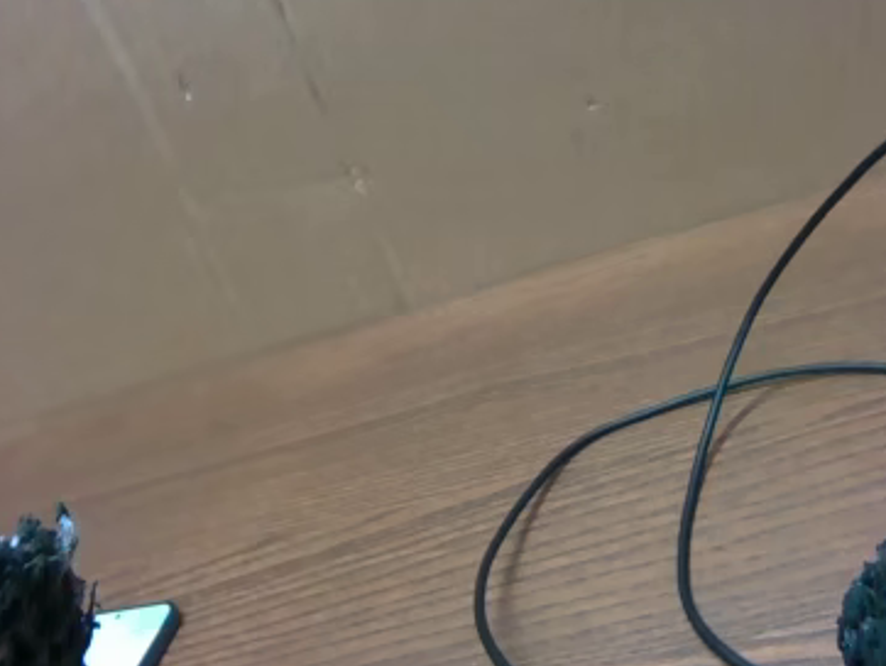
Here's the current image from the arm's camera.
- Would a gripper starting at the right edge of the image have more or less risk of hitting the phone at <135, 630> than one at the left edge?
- Less.
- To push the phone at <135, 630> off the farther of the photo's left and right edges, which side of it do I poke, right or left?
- Left.
